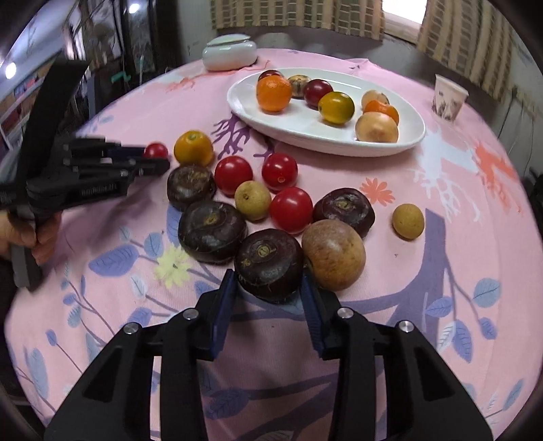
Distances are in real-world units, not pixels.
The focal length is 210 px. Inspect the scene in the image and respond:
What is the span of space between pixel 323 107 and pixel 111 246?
247mm

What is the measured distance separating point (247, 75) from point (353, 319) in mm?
429

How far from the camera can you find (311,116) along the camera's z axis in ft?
0.73

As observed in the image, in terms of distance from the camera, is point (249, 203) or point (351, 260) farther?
point (249, 203)

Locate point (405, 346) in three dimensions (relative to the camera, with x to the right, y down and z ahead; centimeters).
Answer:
(4.8, 4.4, 5.2)

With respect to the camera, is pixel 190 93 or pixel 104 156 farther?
pixel 190 93

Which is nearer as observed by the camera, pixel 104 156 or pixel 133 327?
pixel 133 327

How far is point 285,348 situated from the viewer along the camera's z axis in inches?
3.95

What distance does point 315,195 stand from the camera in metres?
0.16

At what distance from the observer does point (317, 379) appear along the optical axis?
0.09m

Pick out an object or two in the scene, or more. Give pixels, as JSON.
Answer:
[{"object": "dark water chestnut", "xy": [269, 265]}]

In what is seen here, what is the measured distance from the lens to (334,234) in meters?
0.10

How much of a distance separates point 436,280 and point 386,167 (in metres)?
0.12

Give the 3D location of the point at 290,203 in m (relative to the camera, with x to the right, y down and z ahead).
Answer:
(0.014, -0.011, 0.129)

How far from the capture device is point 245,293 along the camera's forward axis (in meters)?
0.12

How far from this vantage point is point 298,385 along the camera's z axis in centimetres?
8.7

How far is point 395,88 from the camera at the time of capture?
313 millimetres

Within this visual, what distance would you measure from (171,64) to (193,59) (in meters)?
0.16
